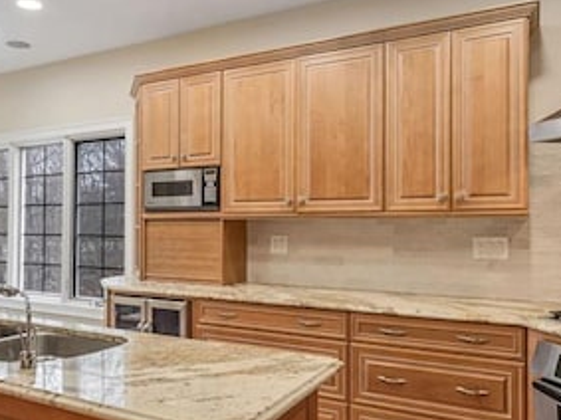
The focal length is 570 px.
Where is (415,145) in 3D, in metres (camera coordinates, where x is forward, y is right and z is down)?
(3.20, 0.72, -0.35)

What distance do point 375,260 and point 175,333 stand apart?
132 centimetres

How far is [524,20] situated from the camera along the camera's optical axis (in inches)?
116

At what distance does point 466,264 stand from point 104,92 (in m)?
3.17

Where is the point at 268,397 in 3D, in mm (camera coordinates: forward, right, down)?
(1486, -37, 481)

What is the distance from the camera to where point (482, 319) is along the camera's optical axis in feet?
9.02

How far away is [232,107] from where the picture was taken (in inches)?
145

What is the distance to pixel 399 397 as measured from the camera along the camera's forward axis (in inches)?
116

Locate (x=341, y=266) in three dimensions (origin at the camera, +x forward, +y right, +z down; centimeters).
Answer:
(373, 38, 36)

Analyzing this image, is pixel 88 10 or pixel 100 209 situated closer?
pixel 88 10

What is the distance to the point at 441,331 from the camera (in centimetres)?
286

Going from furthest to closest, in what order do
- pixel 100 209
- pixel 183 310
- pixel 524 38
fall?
pixel 100 209 → pixel 183 310 → pixel 524 38

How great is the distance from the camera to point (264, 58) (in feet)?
11.8

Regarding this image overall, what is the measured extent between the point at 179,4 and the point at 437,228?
2186 millimetres

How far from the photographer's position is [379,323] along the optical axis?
2.99 m

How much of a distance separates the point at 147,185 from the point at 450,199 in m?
2.03

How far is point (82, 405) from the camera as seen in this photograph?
4.59 ft

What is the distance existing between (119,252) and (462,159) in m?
2.90

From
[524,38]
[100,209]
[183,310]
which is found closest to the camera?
[524,38]

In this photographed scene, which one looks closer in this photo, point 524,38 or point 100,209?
point 524,38

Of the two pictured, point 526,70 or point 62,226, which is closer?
point 526,70

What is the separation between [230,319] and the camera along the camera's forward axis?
3366 millimetres

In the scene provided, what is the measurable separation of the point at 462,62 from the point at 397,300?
1.31 meters
